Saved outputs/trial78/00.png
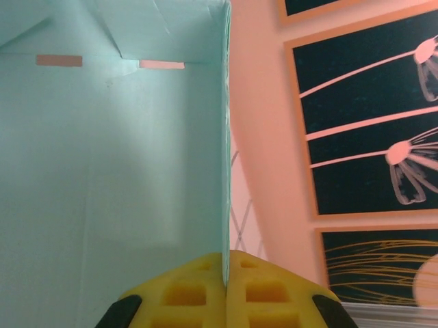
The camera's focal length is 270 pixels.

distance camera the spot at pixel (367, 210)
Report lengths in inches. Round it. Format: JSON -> {"answer_in": 19}
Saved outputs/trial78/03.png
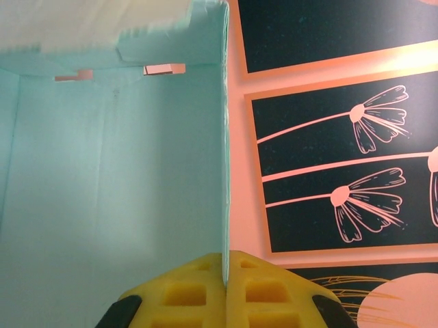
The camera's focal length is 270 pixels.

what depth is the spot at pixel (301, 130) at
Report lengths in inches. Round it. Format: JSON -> {"answer_in": 18}
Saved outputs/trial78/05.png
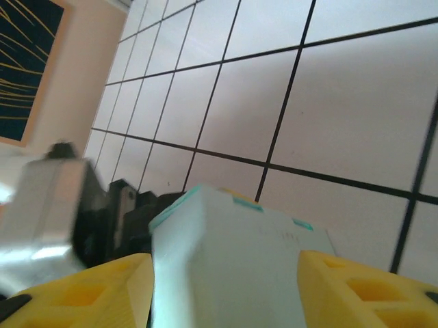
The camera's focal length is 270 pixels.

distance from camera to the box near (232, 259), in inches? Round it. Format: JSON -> {"answer_in": 4}
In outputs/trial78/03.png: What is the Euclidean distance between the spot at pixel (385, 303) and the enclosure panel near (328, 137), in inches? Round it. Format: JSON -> {"answer_in": 15}
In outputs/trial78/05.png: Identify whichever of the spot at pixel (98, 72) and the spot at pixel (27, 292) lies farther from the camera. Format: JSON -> {"answer": "spot at pixel (98, 72)"}
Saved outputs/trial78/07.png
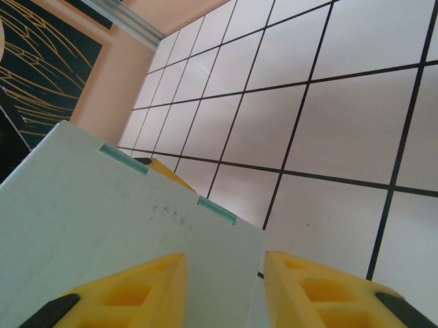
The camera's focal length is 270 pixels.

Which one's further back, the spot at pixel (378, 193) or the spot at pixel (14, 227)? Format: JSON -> {"answer": "spot at pixel (378, 193)"}
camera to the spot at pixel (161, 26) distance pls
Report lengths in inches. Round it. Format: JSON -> {"answer_in": 28}
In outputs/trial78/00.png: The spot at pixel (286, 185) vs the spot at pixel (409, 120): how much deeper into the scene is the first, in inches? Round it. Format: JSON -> {"answer_in": 4}
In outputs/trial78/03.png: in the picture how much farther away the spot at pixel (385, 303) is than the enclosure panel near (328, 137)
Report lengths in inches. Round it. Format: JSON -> {"answer_in": 4}
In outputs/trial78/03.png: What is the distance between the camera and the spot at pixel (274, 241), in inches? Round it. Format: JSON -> {"answer_in": 21}
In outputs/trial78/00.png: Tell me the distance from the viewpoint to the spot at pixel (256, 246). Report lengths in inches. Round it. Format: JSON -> {"answer_in": 20}
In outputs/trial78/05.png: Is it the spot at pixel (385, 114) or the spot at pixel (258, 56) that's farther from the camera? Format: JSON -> {"answer": "spot at pixel (258, 56)"}
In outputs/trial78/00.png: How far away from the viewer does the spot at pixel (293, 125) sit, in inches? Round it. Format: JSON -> {"answer_in": 18}
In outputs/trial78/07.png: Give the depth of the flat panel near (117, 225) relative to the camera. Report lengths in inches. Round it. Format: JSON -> {"answer_in": 4}
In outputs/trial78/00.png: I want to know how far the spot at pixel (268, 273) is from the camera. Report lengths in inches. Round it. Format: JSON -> {"answer_in": 3}
